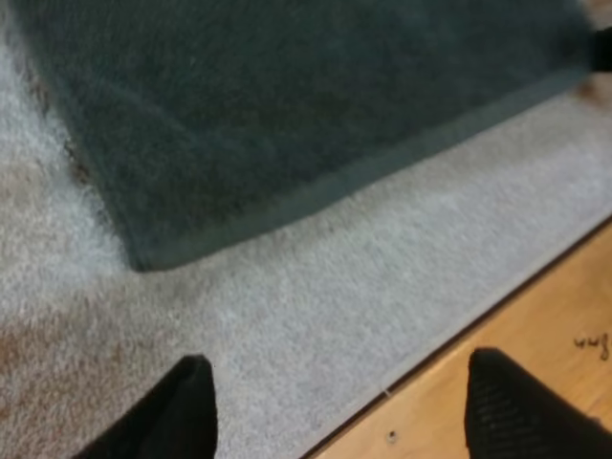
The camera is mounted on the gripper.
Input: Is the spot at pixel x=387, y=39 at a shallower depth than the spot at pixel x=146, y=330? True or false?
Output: false
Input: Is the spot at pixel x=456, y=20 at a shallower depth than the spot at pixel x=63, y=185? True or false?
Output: false
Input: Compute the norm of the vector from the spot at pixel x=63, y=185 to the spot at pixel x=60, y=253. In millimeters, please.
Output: 24 mm
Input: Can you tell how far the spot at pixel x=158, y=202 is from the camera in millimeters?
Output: 224 mm
